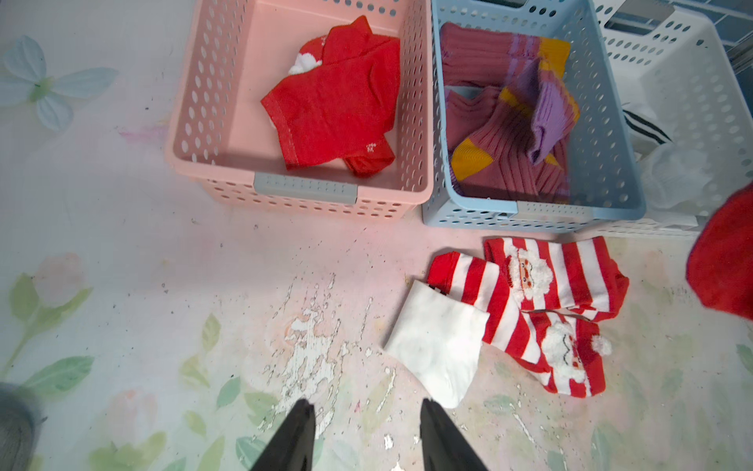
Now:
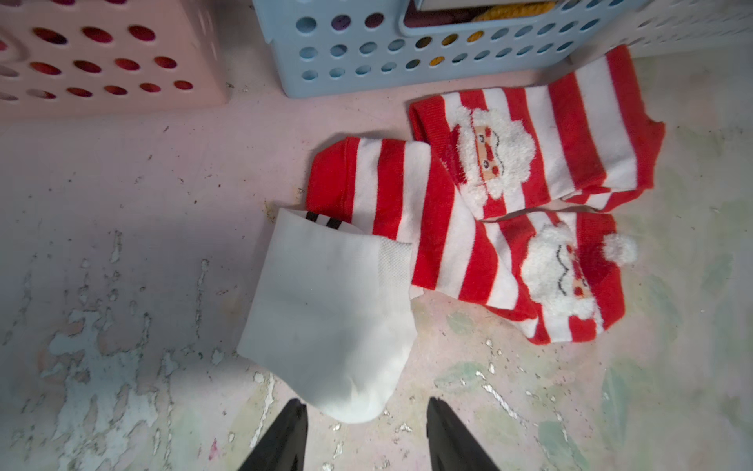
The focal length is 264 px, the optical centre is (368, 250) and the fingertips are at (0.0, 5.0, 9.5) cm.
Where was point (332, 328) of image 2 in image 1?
[439, 349]
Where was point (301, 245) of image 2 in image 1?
[428, 301]
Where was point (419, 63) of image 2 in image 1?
[496, 224]
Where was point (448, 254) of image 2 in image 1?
[502, 324]
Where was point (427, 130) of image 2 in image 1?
[494, 254]
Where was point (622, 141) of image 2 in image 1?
[601, 284]
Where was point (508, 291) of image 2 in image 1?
[534, 352]
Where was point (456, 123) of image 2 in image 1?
[509, 254]
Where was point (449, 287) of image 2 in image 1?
[500, 343]
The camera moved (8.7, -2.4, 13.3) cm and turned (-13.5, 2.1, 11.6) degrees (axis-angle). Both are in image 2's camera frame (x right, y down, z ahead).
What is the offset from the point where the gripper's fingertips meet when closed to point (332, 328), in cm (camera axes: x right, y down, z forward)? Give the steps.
In image 1: (439, 349)
Lens distortion: small
With the camera's turn undone = (439, 349) rotated by (13.5, -2.1, -11.6) degrees = (437, 268)
Disparity in x = 437 - 332 = 105 px
Pixels from centre = 437 - 368 = 69 px
Depth = (focal length * move right - pixels from centre * move ahead) / disparity = (264 * 8.7 - 69 * 13.3) / 105 = (2296.8 - 917.7) / 105 = 1379.1 / 105 = 13.1 cm
Right of the camera: about -1.8 cm
Down from the camera: about 3.6 cm
From the fingertips = (right, down, depth) - fingertips = (-1.8, 3.6, 13.1) - (0.0, 5.0, 9.5) = (-1.8, -1.4, 3.6) cm
Would the fingertips close on that exact spot? no
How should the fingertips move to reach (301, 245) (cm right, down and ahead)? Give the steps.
In image 1: (428, 301)
Lens distortion: small
With the camera's turn undone = (428, 301) rotated by (13.5, -2.1, -11.6) degrees = (420, 227)
Disparity in x = 420 - 301 = 119 px
Pixels from centre = 420 - 368 = 52 px
Depth = (focal length * move right - pixels from centre * move ahead) / disparity = (264 * 8.7 - 52 * 13.3) / 119 = (2296.8 - 691.6) / 119 = 1605.2 / 119 = 13.5 cm
Right of the camera = (x - centre x) * depth / focal length = (301 - 368) * 13.5 / 264 = -3.4 cm
Down from the camera = (y - centre y) * depth / focal length = (245 - 250) * 13.5 / 264 = -0.3 cm
From the fingertips = (right, down, depth) - fingertips = (-3.4, -0.3, 13.5) - (0.0, 5.0, 9.5) = (-3.4, -5.3, 4.0) cm
Would the fingertips close on that exact spot? no
